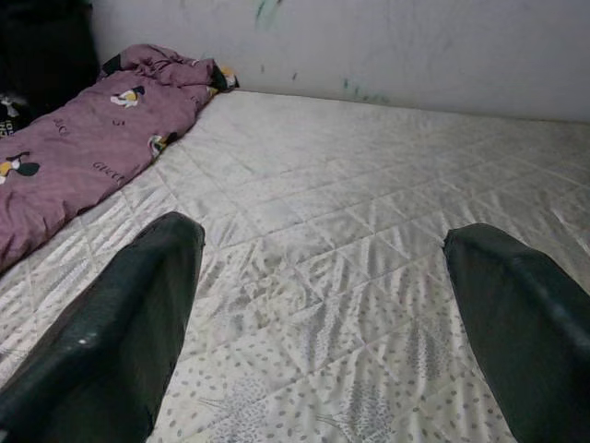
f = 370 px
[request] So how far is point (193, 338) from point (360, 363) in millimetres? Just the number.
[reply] 228
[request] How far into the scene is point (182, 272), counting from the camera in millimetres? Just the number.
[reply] 85
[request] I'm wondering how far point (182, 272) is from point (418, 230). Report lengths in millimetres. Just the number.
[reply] 684
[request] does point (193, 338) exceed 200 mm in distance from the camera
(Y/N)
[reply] Y.
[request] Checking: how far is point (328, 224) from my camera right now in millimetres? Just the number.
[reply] 724
